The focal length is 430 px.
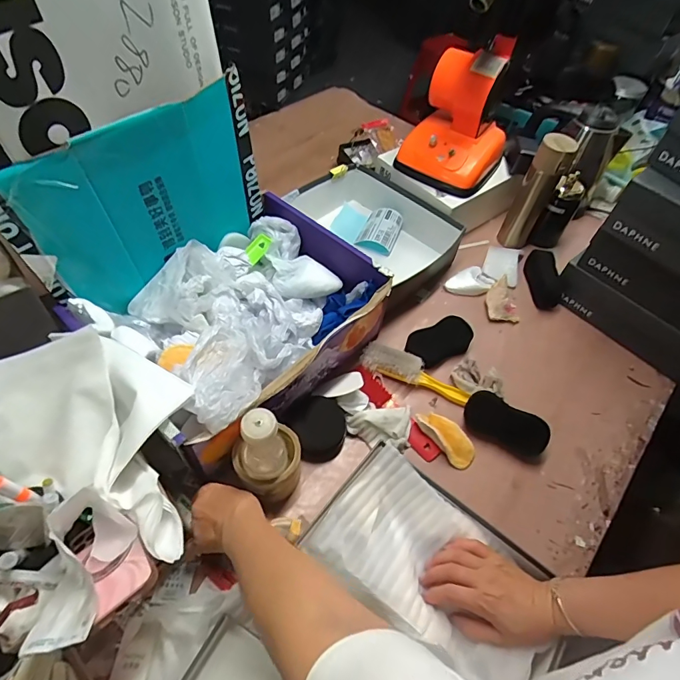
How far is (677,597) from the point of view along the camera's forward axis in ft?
1.322

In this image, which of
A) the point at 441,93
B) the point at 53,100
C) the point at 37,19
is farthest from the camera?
the point at 441,93

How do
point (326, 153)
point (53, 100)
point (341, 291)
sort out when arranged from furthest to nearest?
point (326, 153), point (341, 291), point (53, 100)

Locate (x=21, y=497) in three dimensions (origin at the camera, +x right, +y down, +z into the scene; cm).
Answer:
(-35.4, 17.5, 48.2)

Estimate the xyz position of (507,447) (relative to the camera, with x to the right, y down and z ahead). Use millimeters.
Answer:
(259, 166, 670)

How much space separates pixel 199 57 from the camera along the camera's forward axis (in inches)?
20.86

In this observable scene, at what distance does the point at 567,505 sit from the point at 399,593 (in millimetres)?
310

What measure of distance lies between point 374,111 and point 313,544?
1203mm

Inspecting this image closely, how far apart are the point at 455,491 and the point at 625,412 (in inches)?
13.65

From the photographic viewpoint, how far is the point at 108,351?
535 mm

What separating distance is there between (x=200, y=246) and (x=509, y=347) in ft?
1.862

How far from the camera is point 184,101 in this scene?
21.44 inches

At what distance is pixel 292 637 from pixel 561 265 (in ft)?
3.088

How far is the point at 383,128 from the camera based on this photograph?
1032mm

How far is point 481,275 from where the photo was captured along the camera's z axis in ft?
2.941

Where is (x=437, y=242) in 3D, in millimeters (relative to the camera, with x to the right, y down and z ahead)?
(204, -204, 908)

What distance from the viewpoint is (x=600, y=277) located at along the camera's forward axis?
79.0 centimetres

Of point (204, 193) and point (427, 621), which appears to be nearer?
point (427, 621)

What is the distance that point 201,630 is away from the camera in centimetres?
49.8

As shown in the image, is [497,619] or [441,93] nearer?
[497,619]

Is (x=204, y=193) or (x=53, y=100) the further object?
(x=204, y=193)

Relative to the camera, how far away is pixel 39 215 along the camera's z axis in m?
0.517

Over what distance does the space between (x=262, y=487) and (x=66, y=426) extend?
9.78 inches
